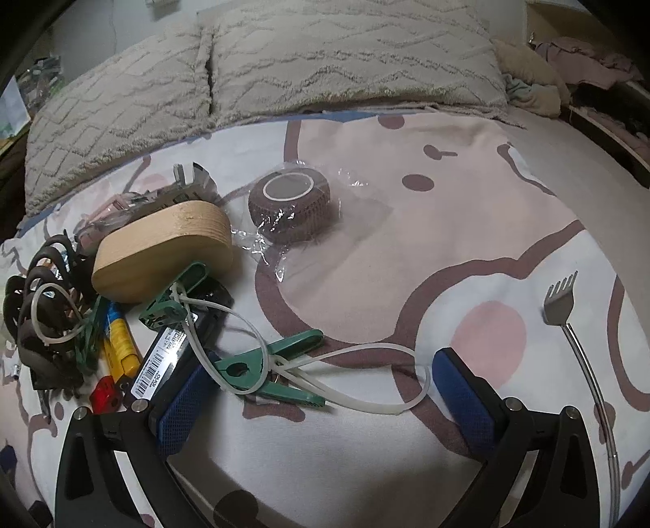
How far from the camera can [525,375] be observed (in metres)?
0.077

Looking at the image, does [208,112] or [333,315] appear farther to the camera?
[208,112]

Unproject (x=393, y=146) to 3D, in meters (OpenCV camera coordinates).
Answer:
(0.057, -0.114, 0.188)

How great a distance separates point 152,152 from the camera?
34.2cm

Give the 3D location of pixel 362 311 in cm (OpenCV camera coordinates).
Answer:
(1.5, 1.4, 10.9)

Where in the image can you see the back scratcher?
(577, 349)

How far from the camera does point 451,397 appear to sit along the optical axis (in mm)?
77

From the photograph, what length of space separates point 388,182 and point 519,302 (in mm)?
118

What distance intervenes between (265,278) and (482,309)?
0.107 m

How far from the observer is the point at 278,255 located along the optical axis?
0.134 m

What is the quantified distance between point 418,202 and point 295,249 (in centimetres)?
8.7

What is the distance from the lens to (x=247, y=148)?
0.182 m

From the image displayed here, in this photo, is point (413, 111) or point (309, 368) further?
point (413, 111)

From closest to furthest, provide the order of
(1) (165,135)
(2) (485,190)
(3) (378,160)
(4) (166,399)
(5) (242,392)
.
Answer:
(4) (166,399), (5) (242,392), (2) (485,190), (3) (378,160), (1) (165,135)

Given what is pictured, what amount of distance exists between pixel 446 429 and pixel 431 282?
0.069 meters

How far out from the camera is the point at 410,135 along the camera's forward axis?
19.2cm

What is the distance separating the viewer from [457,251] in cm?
12.5

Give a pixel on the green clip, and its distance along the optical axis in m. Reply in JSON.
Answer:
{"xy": [254, 369], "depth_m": 0.091}

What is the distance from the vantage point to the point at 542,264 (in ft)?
0.346
